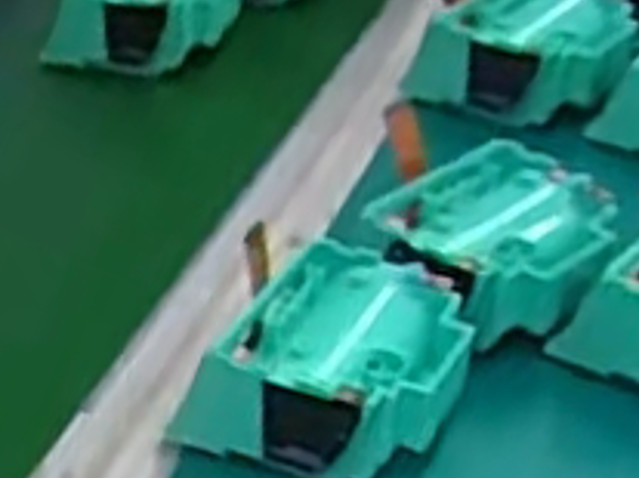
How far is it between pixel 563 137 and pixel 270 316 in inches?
8.35

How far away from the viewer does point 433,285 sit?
55.8 cm

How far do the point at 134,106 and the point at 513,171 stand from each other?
0.755ft

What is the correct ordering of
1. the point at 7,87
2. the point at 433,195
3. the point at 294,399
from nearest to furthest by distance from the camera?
1. the point at 294,399
2. the point at 433,195
3. the point at 7,87

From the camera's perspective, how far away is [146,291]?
0.803 metres

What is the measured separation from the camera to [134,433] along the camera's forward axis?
0.559m

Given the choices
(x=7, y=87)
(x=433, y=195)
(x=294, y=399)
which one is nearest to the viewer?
(x=294, y=399)

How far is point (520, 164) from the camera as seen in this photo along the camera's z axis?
0.618 metres

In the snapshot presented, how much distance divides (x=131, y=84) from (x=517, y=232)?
24.8 centimetres

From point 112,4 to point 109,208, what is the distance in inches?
3.79

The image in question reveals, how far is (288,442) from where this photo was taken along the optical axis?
1.722ft

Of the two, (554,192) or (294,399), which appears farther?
(554,192)

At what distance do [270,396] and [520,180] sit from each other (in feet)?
0.471

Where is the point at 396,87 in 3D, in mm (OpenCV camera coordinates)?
(32, -63, 739)

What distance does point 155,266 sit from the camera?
2.636 feet

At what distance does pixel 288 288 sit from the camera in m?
0.555

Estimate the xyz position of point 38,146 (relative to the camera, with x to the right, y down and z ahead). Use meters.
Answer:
(-0.126, -0.041, 0.780)

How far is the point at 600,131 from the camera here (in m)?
0.712

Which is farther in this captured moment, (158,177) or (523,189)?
(158,177)

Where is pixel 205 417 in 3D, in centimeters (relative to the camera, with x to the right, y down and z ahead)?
(-3.5, 5.4, 53.5)

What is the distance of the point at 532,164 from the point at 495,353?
0.237 feet

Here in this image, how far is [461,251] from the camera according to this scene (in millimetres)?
588

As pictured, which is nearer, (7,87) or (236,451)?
(236,451)
